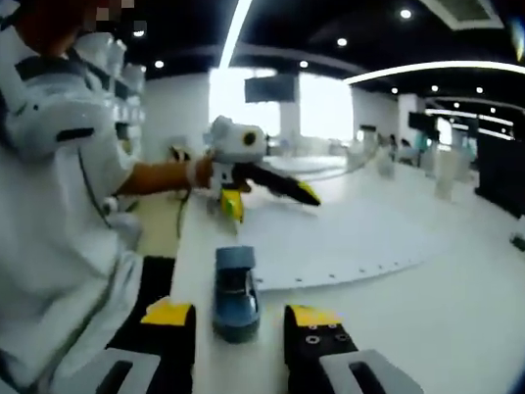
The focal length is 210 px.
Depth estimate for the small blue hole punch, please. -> Estimated at 4.5 in.
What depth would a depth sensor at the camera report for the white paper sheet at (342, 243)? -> That's 8.2 in.
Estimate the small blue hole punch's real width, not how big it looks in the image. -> I'd put it at 1.0 in.
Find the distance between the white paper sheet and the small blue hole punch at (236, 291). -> roughly 5.9 in
